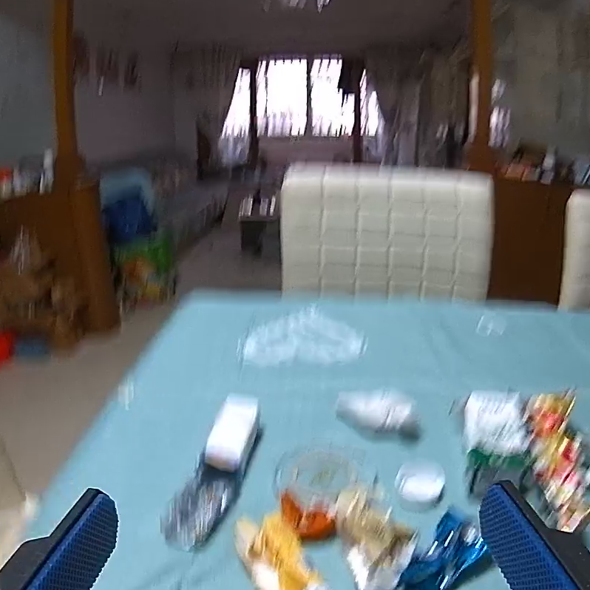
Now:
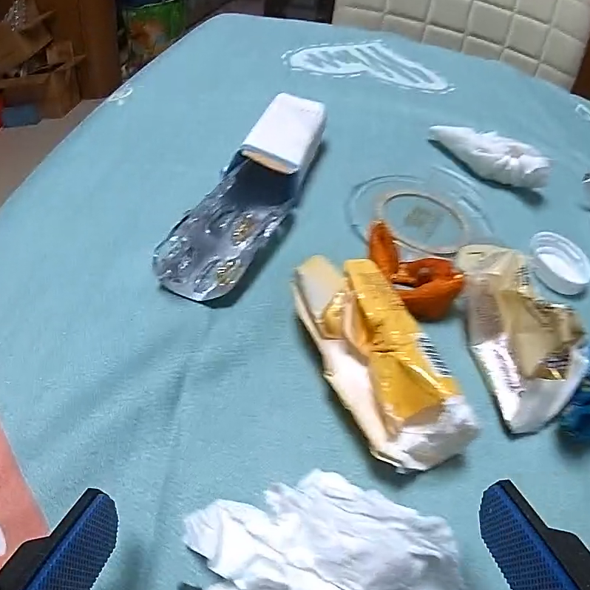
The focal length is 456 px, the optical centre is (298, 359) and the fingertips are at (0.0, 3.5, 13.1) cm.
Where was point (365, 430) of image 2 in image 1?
out of view
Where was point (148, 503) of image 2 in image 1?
out of view
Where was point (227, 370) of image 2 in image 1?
[203, 580]
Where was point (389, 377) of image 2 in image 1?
[282, 577]
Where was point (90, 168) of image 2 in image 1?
[113, 459]
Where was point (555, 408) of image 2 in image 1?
[394, 582]
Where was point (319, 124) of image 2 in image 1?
[254, 421]
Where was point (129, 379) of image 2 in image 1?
[152, 586]
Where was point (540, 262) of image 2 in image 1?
[400, 489]
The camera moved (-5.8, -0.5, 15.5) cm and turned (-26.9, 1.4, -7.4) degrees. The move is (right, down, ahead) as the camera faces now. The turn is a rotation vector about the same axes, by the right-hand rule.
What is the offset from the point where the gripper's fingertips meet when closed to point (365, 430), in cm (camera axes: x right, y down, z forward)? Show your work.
In image 1: out of view, so can't triangulate
Depth: about 14.8 cm
Right of the camera = (x - centre x) * depth / focal length = (365 - 298) * 14.8 / 456 = 2.2 cm
Down from the camera = (y - centre y) * depth / focal length = (430 - 359) * 14.8 / 456 = 2.3 cm
From the fingertips = (right, down, depth) - fingertips = (2.2, 2.3, 14.8) - (0.0, 3.5, 13.1) = (2.2, -1.2, 1.7) cm
Would closing now pinch that exact spot? no
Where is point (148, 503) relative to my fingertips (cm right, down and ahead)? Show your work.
In image 1: out of view, so can't triangulate
Depth: about 13.7 cm
Right of the camera: about -4.9 cm
Down from the camera: about 4.7 cm
From the fingertips = (right, down, depth) - fingertips = (-4.9, 4.7, 13.7) - (0.0, 3.5, 13.1) = (-4.9, 1.2, 0.6) cm
Would closing now pinch that exact spot? maybe
